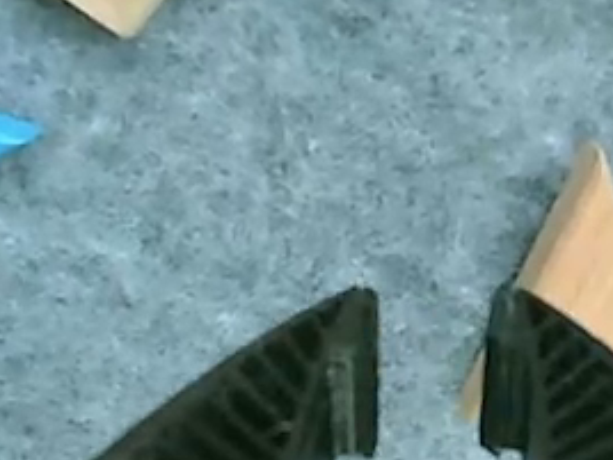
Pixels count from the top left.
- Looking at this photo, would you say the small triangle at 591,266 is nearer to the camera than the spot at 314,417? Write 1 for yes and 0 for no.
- 0
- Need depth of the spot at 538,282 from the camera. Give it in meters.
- It's 0.161 meters away.
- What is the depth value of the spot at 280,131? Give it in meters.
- The depth is 0.164 meters.
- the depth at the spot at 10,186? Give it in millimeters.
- I'd say 172 millimeters.
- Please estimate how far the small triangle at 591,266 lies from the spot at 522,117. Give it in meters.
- Just about 0.026 meters.
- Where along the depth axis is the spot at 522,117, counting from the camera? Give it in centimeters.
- Around 15.9 centimeters.
